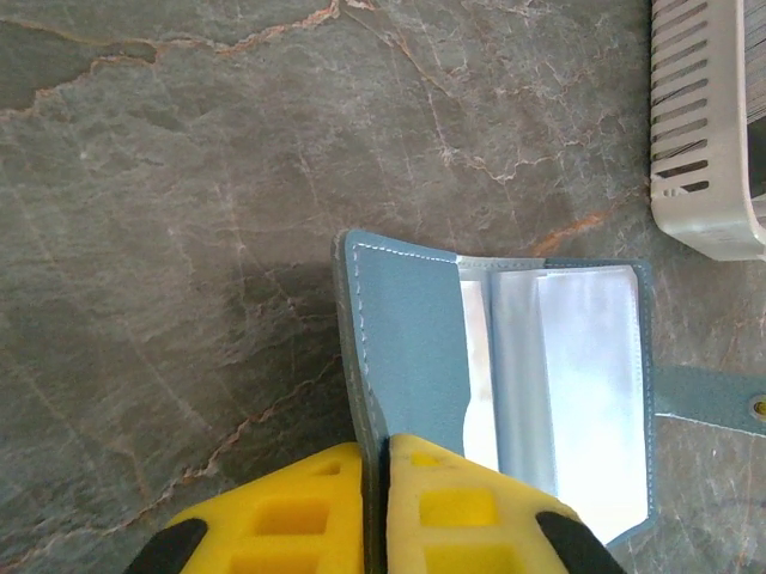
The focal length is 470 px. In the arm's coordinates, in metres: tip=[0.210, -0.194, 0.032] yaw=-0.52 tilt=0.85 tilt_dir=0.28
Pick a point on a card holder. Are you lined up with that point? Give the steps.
Card holder: at (509, 361)
Spot straight below the gripper: (321, 442)
Error right in the image ≈ 0.057 m
Error up in the image ≈ 0.018 m
Image right, in the arm's axes = (cos(yaw), sin(yaw)) = (cos(-0.52), sin(-0.52)) = (0.868, -0.497)
Image up, in the arm's axes = (-sin(yaw), cos(yaw)) = (0.497, 0.868)
Move = error right * image right + error up * image up = 0.057 * (0.868, -0.497) + 0.018 * (0.497, 0.868) = (0.058, -0.013) m
Goal = tip + move = (0.210, -0.194) + (0.058, -0.013) = (0.268, -0.207) m
Length of the move = sqrt(0.058^2 + (-0.013)^2) = 0.059 m
Lined up (within 0.02 m)? 0.059 >= 0.02, so no
